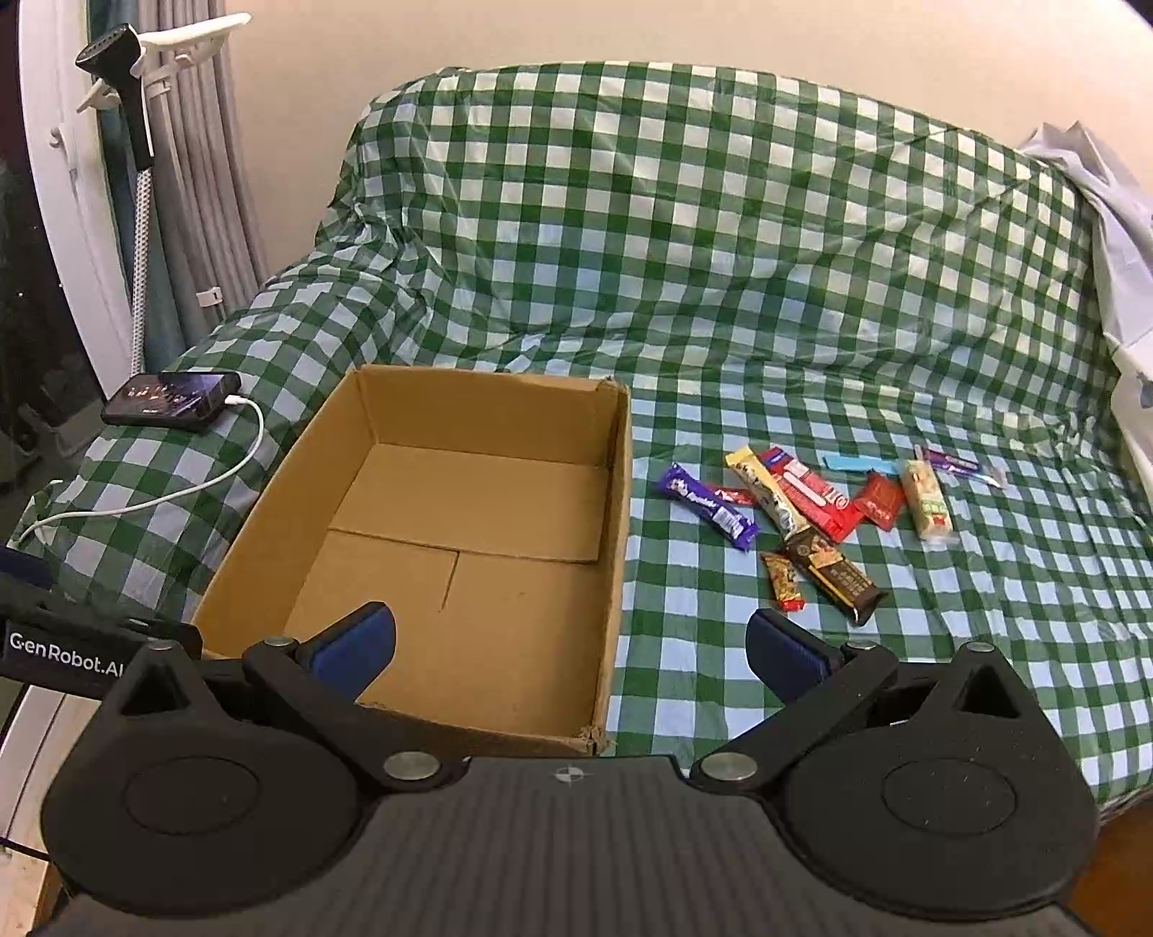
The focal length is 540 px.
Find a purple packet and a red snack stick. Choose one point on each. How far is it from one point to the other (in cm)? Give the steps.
Purple packet: pixel (674, 483), depth ≈ 55.7 cm
Red snack stick: pixel (826, 505), depth ≈ 54.8 cm
Gap across the image ≈ 17.5 cm
Depth gap = 55.7 - 54.8 = 0.9 cm
Total distance = sqrt(gap across the image^2 + depth gap^2) = sqrt(17.5^2 + 0.9^2) = 17.5 cm
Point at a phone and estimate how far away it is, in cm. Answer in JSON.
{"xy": [170, 398], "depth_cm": 40.9}
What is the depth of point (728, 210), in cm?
64.2
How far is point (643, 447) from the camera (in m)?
0.629
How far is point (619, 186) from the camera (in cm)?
65.3
